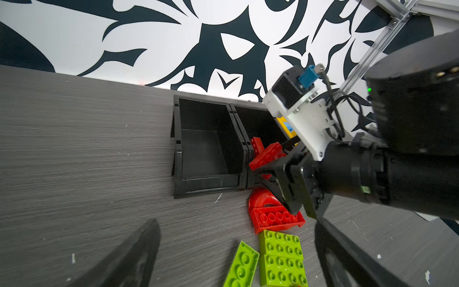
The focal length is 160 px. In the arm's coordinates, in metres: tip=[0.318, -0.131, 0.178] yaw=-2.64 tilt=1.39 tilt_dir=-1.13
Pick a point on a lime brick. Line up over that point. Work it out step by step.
Lime brick: pixel (239, 277)
Where the gripper would land: below the image
Offset right in the image: about 0.061 m
Offset up in the image: about 0.018 m
Image right, in the arm's axes = (cos(yaw), sin(yaw)) = (cos(-2.64), sin(-2.64)) = (-0.877, -0.481)
Image up, in the arm's axes = (-sin(yaw), cos(yaw)) = (0.481, -0.877)
Move = offset right * image right + offset up * image up = 0.061 * (-0.877, -0.481) + 0.018 * (0.481, -0.877) = (-0.045, -0.045) m
Target = tip + move = (0.318, -0.131) + (-0.045, -0.045) = (0.273, -0.176) m
Distance to move = sqrt((-0.045)^2 + (-0.045)^2) = 0.064 m
Lined up before the move (within 0.02 m)? 0.064 >= 0.02, so no
